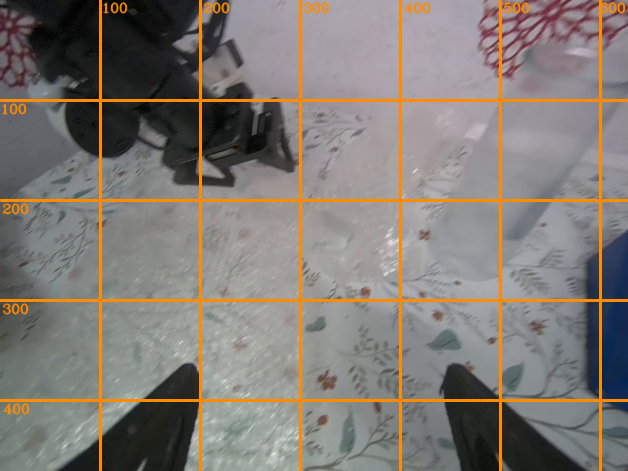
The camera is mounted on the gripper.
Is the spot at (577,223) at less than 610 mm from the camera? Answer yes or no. Yes
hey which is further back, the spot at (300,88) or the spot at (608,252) The spot at (300,88)
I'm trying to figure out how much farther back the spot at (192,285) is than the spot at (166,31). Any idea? 137 mm
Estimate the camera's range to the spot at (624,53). 333 mm
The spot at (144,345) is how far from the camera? 285 mm
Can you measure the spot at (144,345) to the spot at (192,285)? 71 mm
